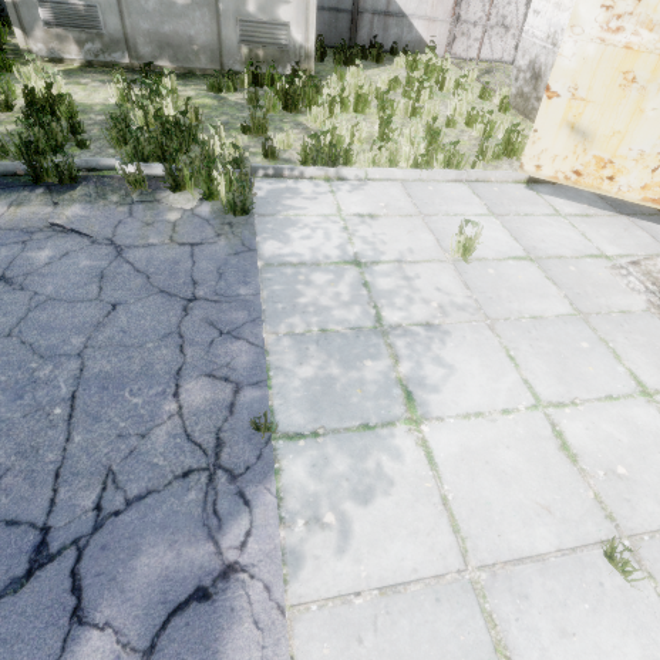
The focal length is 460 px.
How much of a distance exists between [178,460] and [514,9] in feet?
50.4

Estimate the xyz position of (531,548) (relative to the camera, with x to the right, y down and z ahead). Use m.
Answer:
(1.16, 1.25, 2.55)

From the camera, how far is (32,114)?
19.4ft

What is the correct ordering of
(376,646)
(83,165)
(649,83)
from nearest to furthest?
(376,646) → (649,83) → (83,165)

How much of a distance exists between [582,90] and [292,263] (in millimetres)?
3840

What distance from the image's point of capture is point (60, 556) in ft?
8.02

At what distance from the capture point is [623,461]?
300cm

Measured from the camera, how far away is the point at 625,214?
19.7ft

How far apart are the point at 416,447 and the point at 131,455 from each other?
177 centimetres

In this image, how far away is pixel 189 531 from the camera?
8.40 feet

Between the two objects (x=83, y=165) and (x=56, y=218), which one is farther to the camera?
(x=83, y=165)

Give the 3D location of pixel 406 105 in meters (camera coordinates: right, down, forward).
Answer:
(1.45, -4.19, 8.31)

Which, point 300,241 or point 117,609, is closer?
point 117,609

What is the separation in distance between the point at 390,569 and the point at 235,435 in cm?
125

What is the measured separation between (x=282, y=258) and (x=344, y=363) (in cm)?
154

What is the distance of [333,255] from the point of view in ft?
15.4

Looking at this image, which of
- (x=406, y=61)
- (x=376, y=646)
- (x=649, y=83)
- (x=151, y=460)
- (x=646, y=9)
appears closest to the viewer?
(x=376, y=646)

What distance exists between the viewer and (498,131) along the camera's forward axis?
8.30 metres

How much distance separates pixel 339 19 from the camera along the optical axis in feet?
40.2

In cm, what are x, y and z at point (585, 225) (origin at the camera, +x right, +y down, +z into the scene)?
(335, -137, 565)

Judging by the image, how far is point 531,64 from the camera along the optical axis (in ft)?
28.9

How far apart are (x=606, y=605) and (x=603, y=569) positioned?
0.62 feet

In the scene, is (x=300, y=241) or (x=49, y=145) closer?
(x=300, y=241)
